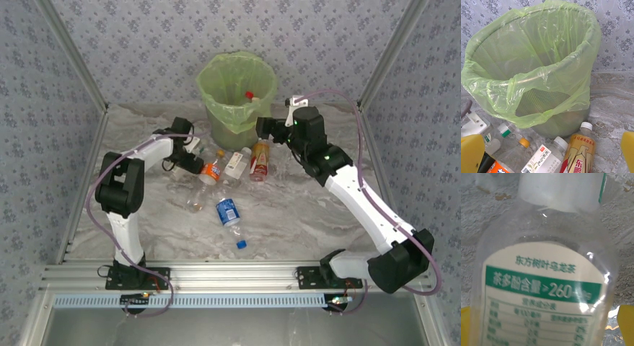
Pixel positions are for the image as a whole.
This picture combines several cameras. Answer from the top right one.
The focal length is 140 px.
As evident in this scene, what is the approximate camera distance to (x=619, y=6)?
14.61 inches

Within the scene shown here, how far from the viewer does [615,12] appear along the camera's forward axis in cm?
38.4

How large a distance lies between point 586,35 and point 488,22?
42.2 cm

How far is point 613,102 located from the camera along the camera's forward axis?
1.433 ft

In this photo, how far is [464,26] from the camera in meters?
0.544

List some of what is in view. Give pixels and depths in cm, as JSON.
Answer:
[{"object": "bin", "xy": [554, 93], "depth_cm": 21.4}]

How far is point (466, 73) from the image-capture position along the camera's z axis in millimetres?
238

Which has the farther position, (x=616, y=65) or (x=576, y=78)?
(x=616, y=65)

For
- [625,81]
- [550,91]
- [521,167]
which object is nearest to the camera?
[550,91]

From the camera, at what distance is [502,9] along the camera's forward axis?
1.497 ft

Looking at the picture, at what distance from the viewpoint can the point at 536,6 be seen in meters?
0.357

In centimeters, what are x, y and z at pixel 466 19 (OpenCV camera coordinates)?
(-29.6, -24.6, 51.5)

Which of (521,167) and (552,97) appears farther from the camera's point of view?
(521,167)

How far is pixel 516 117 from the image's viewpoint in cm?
23.6

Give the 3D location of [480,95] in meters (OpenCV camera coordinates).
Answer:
(-0.102, 0.013, 0.215)

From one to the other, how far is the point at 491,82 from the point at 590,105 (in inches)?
13.40

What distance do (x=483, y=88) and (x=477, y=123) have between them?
18.9cm

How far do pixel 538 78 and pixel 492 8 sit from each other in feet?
1.321
